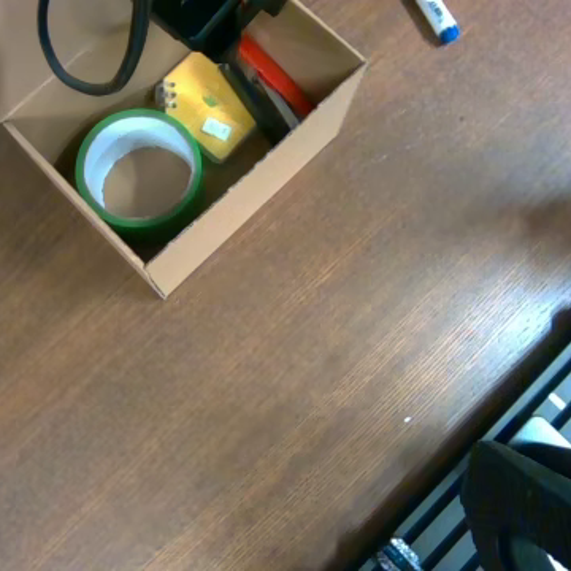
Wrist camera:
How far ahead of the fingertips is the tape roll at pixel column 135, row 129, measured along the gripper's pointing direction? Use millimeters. 327mm
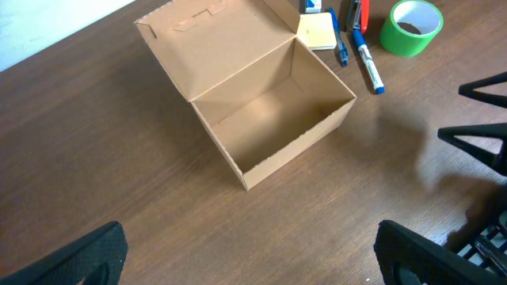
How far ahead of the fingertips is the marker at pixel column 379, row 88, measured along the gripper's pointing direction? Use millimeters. 376mm
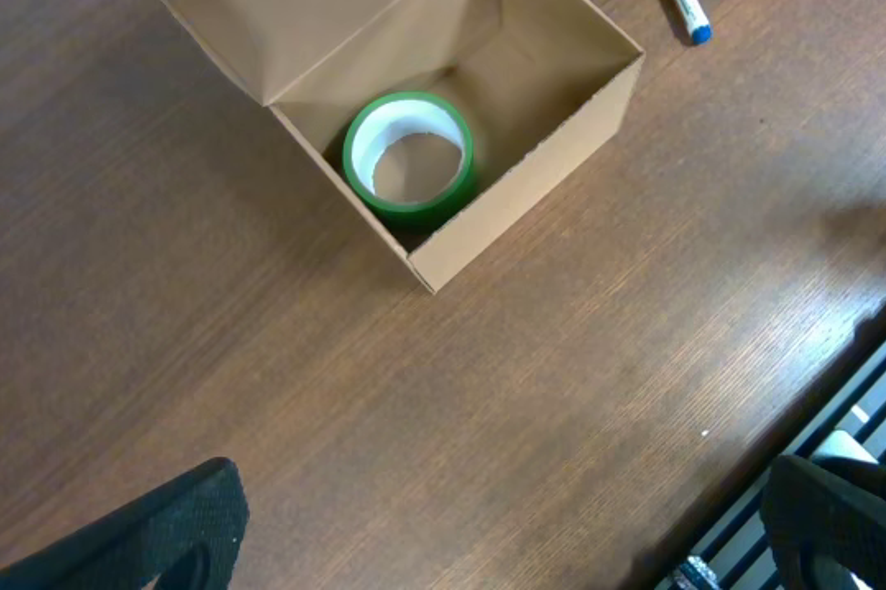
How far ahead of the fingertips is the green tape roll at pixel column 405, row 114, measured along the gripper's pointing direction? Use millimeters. 338mm
